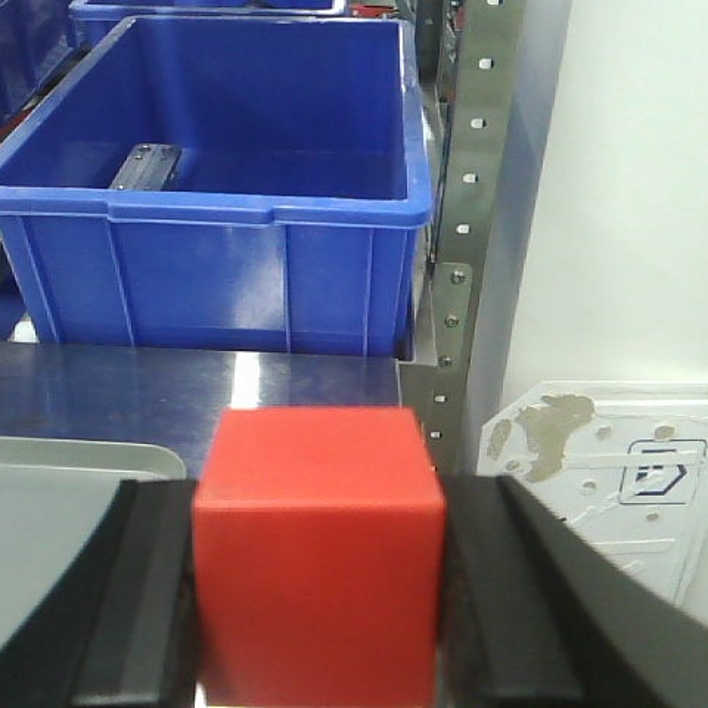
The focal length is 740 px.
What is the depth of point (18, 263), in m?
0.583
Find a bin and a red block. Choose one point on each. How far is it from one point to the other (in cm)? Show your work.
Bin: at (275, 242), depth: about 55.2 cm
Red block: at (320, 500), depth: about 9.1 cm
Offset across the image: about 9.3 cm
Depth offset = 55.2 - 9.1 = 46.1 cm
Distance = sqrt(offset across the image^2 + depth offset^2) = sqrt(9.3^2 + 46.1^2) = 47.0 cm
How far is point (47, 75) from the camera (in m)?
1.156
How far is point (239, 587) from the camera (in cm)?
9.4
